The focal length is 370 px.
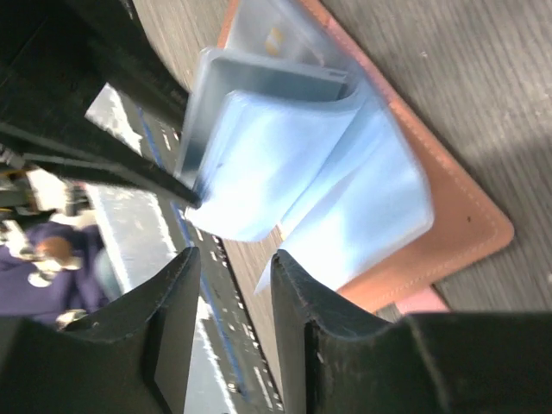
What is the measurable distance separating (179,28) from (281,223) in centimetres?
15.4

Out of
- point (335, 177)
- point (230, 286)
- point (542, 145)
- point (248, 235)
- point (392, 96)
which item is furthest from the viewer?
point (230, 286)

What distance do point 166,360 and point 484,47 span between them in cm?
11.9

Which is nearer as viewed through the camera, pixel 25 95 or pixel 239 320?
pixel 25 95

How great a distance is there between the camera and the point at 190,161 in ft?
0.499

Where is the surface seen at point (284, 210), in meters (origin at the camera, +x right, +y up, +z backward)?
(0.003, -0.002, -0.183)

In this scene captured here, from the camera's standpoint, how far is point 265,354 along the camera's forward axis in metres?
0.292

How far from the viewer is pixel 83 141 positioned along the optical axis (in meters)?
0.129

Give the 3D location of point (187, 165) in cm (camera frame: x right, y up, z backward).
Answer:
(-3.7, 1.8, -15.4)

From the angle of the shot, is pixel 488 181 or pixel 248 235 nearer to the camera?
pixel 488 181

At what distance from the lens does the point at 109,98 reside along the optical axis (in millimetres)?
422

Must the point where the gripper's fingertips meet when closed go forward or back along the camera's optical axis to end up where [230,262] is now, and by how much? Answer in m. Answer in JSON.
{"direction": "forward", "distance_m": 0.148}

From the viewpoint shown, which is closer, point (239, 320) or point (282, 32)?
point (282, 32)

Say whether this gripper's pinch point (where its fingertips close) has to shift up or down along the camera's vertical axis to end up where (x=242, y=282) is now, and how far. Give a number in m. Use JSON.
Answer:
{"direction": "down", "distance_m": 0.038}

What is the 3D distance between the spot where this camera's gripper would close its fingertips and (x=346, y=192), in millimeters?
53

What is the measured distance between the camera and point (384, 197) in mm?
142

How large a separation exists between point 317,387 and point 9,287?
1209 mm

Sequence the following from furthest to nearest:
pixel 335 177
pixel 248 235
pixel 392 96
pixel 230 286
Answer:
1. pixel 230 286
2. pixel 248 235
3. pixel 335 177
4. pixel 392 96

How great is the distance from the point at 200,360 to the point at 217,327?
0.121 meters

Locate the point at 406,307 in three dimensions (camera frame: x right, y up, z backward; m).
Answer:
(0.053, -0.041, -0.158)

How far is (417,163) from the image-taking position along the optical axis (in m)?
0.130

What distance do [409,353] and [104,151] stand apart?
0.422ft

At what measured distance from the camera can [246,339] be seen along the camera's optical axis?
1.026 feet

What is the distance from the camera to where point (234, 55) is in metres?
0.125

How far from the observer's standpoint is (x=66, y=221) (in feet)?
3.338

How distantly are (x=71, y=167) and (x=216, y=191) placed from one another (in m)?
0.072

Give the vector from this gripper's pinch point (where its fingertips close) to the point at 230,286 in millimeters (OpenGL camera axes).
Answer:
(-21, -47, -160)
